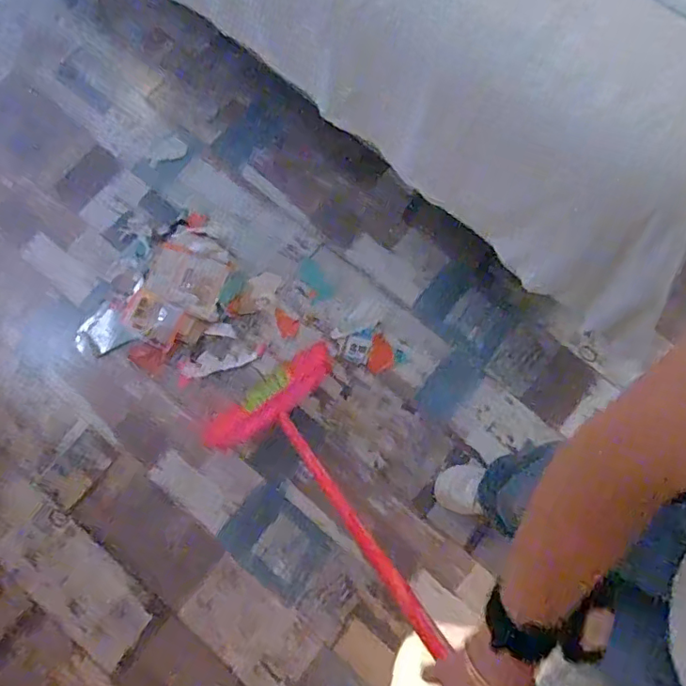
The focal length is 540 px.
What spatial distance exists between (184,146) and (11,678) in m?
1.293

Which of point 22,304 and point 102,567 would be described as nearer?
point 102,567

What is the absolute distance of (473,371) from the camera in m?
1.318

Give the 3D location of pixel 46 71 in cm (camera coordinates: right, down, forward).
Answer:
(-80.1, -73.2, 145.6)

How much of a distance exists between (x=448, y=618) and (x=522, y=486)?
33.5 centimetres

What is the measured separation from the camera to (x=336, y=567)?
123.8 cm

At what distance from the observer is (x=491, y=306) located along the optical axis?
1278 millimetres

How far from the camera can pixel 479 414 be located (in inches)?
51.78

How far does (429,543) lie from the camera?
1.242 meters

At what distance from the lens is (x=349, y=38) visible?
3.456 feet

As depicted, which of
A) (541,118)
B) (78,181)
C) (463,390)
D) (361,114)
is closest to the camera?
(541,118)

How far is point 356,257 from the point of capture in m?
1.379

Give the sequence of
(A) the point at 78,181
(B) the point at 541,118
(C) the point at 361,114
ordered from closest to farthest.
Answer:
(B) the point at 541,118, (C) the point at 361,114, (A) the point at 78,181

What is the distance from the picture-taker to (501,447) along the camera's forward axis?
129.1 cm

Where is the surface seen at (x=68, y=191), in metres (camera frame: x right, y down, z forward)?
(-0.765, -0.422, 1.500)

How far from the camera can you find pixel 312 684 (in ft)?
3.981

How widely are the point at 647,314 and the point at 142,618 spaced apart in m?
1.343

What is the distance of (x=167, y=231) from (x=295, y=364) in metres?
0.483

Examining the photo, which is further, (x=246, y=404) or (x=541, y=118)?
(x=246, y=404)

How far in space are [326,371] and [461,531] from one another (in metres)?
0.487

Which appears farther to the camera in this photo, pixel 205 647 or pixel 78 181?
pixel 78 181

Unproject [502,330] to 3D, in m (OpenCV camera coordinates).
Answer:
(0.381, -0.030, 1.289)

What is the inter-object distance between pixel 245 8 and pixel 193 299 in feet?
2.127
